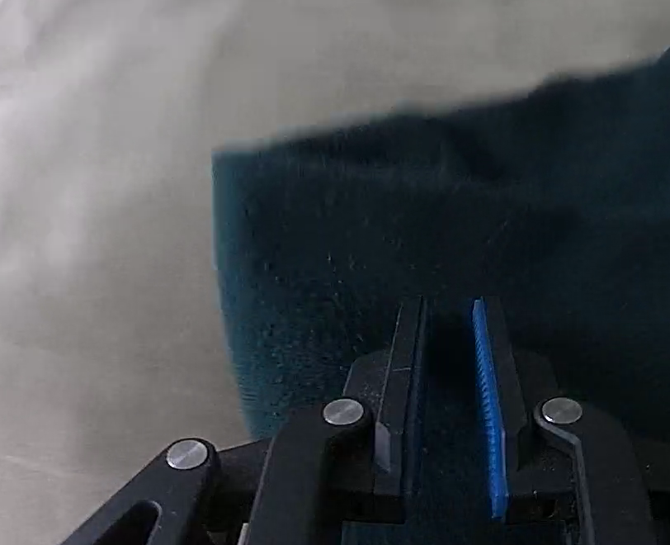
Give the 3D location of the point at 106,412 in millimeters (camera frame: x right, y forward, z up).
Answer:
(-75, 149, -47)

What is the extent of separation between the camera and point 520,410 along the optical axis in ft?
0.258

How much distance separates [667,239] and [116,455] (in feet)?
0.592

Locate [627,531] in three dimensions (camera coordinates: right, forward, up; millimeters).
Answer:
(35, 52, -36)

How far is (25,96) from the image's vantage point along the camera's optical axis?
209mm

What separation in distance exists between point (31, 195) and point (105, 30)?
9.7cm

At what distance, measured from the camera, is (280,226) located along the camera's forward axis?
14.2 cm

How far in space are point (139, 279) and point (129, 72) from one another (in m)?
0.103

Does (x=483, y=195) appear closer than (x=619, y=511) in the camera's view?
No

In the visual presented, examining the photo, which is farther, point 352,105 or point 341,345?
point 352,105

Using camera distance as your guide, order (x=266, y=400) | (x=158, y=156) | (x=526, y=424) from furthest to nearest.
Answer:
(x=158, y=156) → (x=266, y=400) → (x=526, y=424)

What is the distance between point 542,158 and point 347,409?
0.384 feet

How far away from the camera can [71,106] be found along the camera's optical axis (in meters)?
0.202

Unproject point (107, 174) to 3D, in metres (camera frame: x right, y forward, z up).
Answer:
(-0.091, 0.186, 0.034)

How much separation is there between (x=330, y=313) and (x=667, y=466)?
0.088 m

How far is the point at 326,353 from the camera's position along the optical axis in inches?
5.08

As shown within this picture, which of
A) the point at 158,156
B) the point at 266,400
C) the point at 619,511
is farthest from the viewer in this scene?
the point at 158,156

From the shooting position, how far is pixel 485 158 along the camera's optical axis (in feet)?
0.520

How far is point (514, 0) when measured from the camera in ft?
0.683

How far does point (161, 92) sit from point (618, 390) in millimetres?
201

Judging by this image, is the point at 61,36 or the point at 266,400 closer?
the point at 266,400

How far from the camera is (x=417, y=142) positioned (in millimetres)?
164

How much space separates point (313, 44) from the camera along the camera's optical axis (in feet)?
0.669
